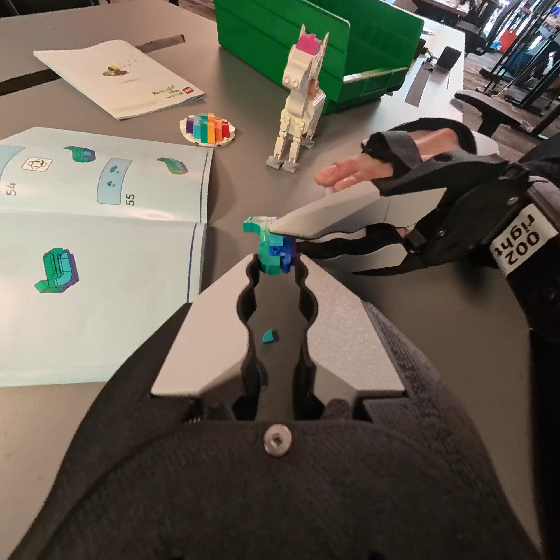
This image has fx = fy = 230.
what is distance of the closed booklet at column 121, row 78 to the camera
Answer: About 30.8cm from the camera.
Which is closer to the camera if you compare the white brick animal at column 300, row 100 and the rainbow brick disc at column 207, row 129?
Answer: I'd say the white brick animal.
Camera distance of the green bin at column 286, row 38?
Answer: Maybe 33.3cm.
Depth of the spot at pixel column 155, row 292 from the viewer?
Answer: Close to 15.7cm.
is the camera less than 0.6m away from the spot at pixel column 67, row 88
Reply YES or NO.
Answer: YES
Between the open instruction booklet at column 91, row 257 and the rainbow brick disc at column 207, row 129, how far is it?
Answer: Just about 19.7cm.
